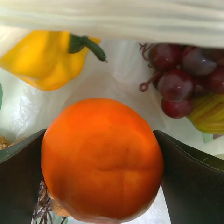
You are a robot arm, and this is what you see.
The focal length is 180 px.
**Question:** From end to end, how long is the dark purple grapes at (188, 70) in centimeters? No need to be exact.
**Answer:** ~2 cm.

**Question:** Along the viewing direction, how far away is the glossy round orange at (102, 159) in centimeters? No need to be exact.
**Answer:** ~10 cm.

